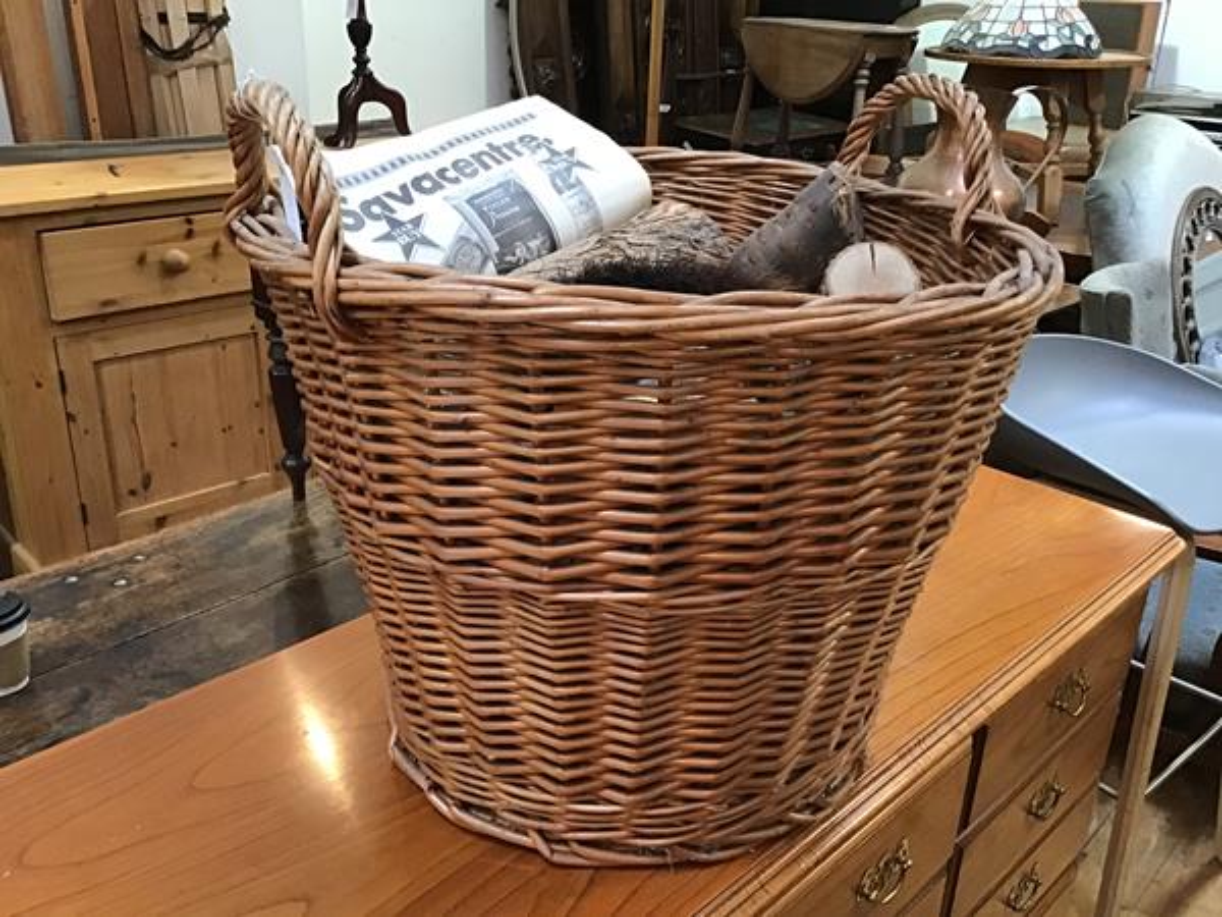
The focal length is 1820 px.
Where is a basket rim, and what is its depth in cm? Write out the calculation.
Pixel: (664, 306)
Endpoints: (267, 276), (1062, 276)
Apparent size = 1062 − 267 = 795 px
True size ≈ 46.0 cm
Depth = focal length × true size / apparent size = 1820 × 46.0 / 795 = 105.3 cm
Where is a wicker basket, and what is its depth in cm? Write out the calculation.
Pixel: (644, 494)
Endpoints: (357, 561), (998, 402)
Apparent size = √((998 − 357)² + (561 − 402)²) = 660 px
True size ≈ 41.0 cm
Depth = focal length × true size / apparent size = 1820 × 41.0 / 660 = 113.1 cm
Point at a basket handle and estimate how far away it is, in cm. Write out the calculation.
Pixel: (308, 180)
Endpoints: (247, 84), (351, 331)
Apparent size = √((351 − 247)² + (331 − 84)²) = 268 px
True size ≈ 16.1 cm
Depth = focal length × true size / apparent size = 1820 × 16.1 / 268 = 109.3 cm
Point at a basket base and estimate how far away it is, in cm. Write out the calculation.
Pixel: (618, 850)
Endpoints: (430, 801), (829, 814)
Apparent size = √((829 − 430)² + (814 − 801)²) = 399 px
True size ≈ 28.3 cm
Depth = focal length × true size / apparent size = 1820 × 28.3 / 399 = 129.1 cm
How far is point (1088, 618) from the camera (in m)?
1.681
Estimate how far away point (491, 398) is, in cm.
107.2
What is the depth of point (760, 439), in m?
1.077
